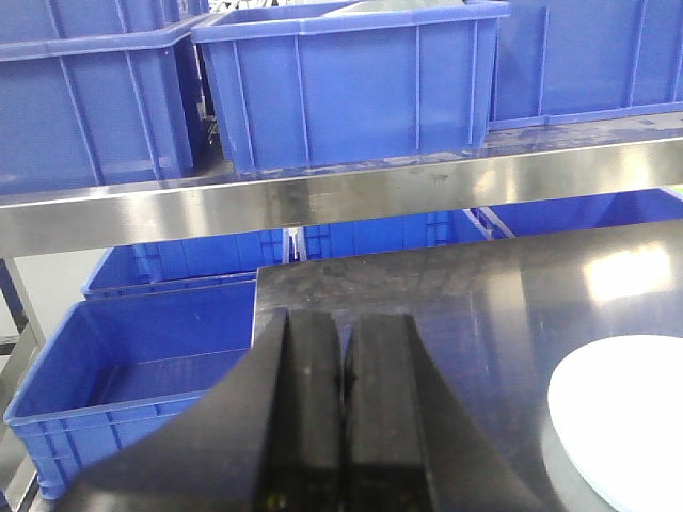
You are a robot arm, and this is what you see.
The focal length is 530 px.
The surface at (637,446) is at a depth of 34.9 centimetres.
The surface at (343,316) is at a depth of 51.2 centimetres.
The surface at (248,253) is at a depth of 142.1 centimetres.
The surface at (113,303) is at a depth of 110.9 centimetres.
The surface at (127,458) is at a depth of 6.3 centimetres.
